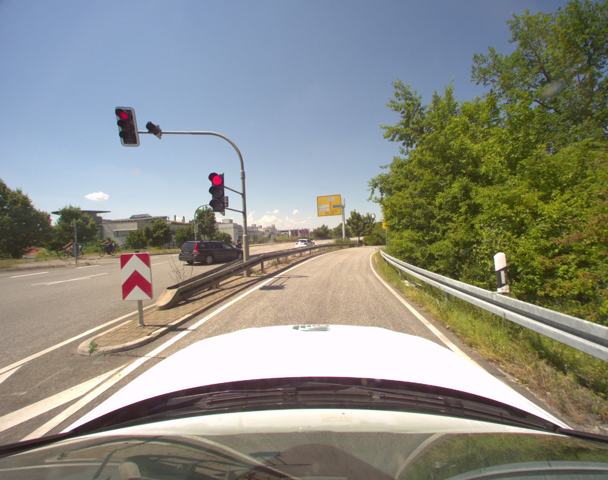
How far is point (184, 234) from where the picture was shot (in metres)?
56.4

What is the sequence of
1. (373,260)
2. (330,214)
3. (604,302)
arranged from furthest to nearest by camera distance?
(330,214) > (373,260) > (604,302)

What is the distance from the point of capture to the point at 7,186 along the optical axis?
24349mm

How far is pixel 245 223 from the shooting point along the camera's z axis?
8780 mm

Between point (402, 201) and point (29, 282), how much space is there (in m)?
15.0

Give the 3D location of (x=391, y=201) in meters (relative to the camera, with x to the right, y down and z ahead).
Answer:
(4.39, -1.93, 11.93)

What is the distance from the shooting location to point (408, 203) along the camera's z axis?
30.8 feet

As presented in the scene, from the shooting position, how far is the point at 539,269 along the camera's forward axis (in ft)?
15.0

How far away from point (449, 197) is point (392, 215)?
162 inches

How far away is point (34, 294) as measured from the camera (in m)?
6.65

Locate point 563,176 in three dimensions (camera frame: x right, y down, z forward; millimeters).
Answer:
(6065, -1453, 5409)

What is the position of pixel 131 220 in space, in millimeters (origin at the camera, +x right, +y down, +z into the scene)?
(-61813, -6344, 79505)

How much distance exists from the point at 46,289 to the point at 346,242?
33.9 meters

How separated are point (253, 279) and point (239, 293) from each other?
1.87 metres

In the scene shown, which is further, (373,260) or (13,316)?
(373,260)

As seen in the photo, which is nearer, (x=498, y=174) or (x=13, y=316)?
(x=13, y=316)

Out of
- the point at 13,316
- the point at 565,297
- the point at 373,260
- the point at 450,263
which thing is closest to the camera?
the point at 565,297

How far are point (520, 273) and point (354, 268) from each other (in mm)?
7309

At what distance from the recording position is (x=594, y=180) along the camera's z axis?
492 centimetres

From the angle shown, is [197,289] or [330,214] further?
[330,214]

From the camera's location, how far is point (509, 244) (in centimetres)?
561

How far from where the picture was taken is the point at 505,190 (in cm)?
651

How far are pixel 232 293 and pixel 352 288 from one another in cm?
358
